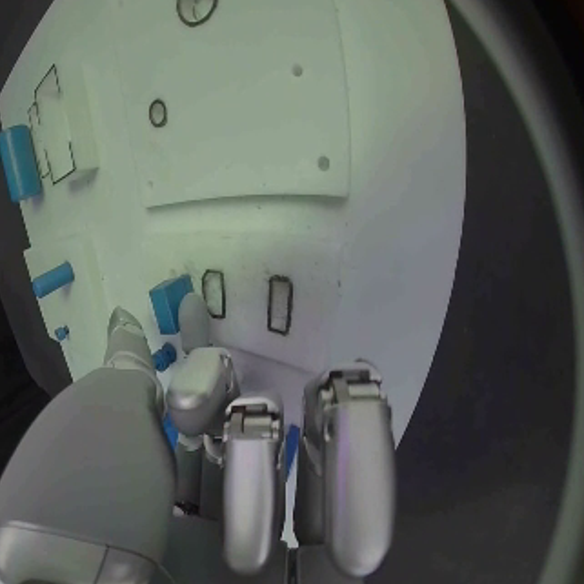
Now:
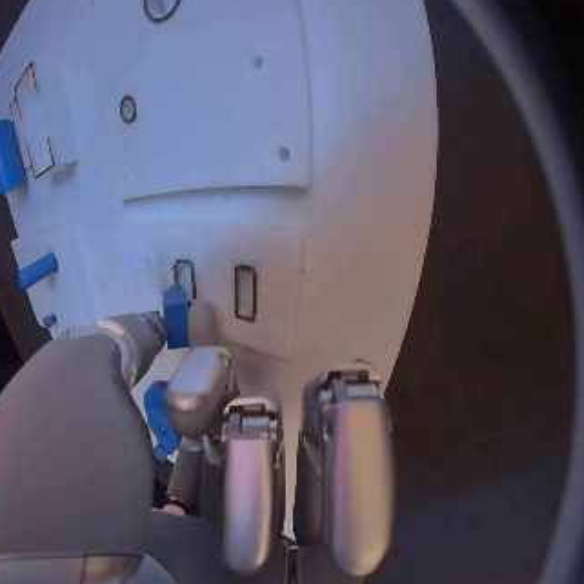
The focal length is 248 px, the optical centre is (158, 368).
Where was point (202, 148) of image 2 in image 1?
[238, 154]
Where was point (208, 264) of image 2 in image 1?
[240, 274]
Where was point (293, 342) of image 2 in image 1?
[326, 357]
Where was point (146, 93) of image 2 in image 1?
[178, 97]
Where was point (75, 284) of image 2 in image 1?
[91, 296]
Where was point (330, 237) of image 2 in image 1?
[365, 248]
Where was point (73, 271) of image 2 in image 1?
[90, 282]
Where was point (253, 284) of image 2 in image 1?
[289, 296]
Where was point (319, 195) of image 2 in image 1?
[355, 206]
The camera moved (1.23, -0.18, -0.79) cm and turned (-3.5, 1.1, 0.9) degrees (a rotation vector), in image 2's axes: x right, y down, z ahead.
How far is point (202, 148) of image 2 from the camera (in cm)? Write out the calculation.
In image 1: (238, 154)
Lens distortion: too large to triangulate
Estimated depth ≈ 9.4 cm
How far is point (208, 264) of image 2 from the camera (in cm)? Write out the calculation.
In image 1: (240, 274)
Lens distortion: too large to triangulate
Estimated depth ≈ 12.5 cm
